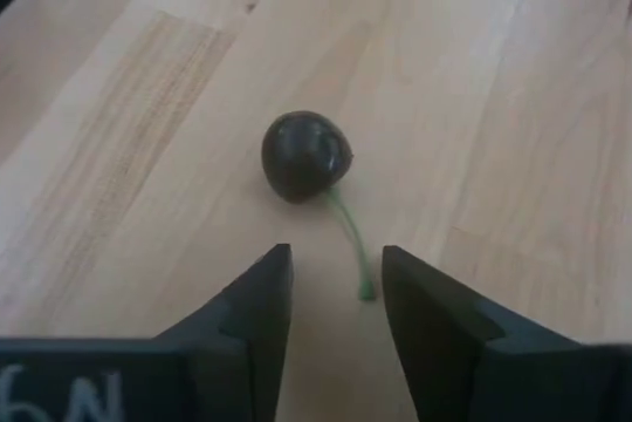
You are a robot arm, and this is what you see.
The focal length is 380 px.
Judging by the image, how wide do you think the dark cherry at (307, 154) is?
~2.4 cm

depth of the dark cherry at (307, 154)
~9.9 cm

